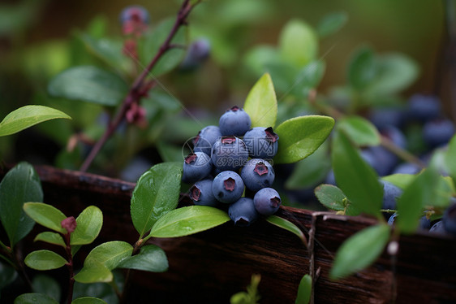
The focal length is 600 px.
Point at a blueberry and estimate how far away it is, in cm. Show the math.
Pixel: (386, 117)
Edges: (368, 118), (403, 117)
Size in the image = √((403 − 368)² + (118 − 117)²) = 35 px
Physical size ≈ 1.4 cm
Distance from the camera = focal length × physical size / size in the image = 600 × 1.4 / 35 = 24.0 cm
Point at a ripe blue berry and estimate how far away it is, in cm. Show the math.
Pixel: (423, 107)
Edges: (408, 108), (440, 106)
Size in the image = √((440 − 408)² + (108 − 106)²) = 32 px
Physical size ≈ 1.2 cm
Distance from the camera = focal length × physical size / size in the image = 600 × 1.2 / 32 = 22.5 cm
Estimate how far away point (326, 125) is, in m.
0.144
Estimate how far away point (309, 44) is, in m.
0.214
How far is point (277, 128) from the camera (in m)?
0.150
